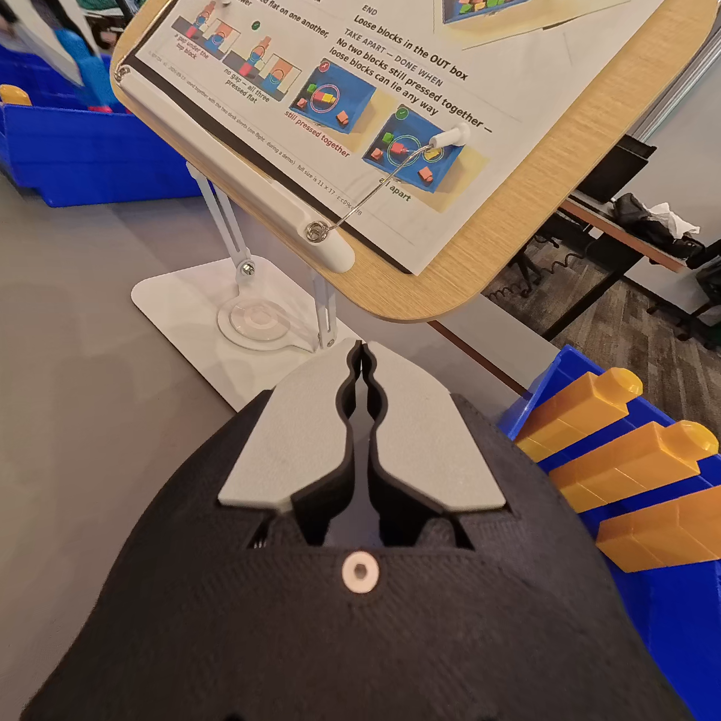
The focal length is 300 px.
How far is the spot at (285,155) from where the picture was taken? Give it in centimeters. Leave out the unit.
18.4
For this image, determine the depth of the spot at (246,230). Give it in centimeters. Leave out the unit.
44.8
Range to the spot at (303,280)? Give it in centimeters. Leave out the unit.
41.3
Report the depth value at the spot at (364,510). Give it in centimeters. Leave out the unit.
24.6
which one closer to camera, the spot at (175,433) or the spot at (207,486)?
spot at (207,486)
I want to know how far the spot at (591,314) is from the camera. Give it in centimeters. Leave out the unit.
270.1
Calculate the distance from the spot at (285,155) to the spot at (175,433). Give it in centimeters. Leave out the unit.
21.5
